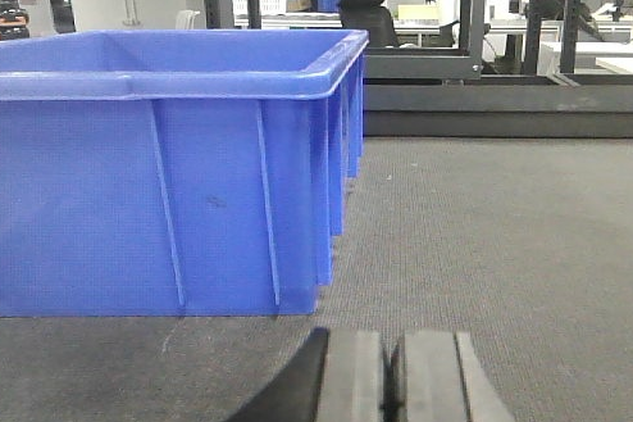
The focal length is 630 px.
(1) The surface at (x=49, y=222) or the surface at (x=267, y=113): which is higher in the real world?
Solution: The surface at (x=267, y=113)
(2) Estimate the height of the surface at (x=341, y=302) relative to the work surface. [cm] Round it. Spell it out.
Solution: Zero centimetres
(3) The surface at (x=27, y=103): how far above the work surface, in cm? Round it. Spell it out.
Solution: Fifteen centimetres
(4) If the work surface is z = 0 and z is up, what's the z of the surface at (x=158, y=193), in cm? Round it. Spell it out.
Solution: Ten centimetres
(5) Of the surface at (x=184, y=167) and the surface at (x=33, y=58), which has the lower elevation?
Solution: The surface at (x=184, y=167)
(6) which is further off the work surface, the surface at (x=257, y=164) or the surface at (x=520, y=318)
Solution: The surface at (x=257, y=164)
